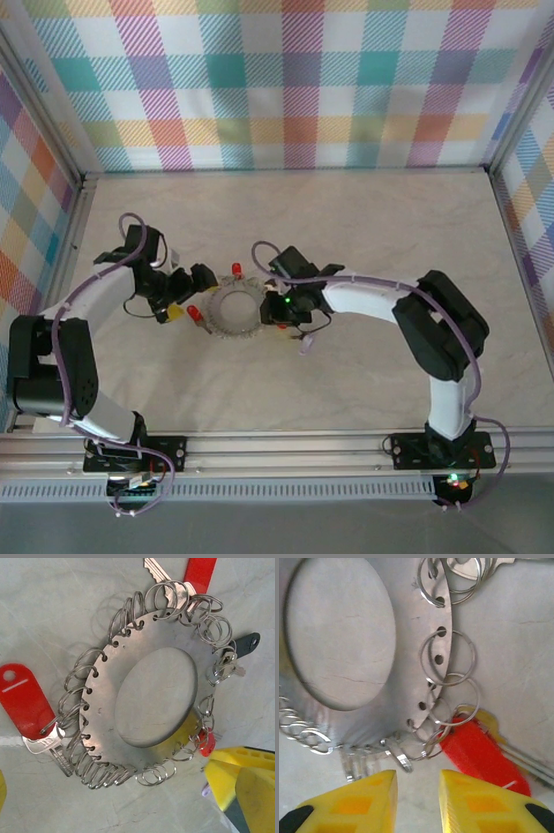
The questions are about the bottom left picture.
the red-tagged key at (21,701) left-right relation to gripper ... Left.
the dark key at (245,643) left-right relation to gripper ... Right.
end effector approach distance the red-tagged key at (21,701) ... 45 millimeters.
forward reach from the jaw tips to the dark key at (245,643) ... 152 millimeters.
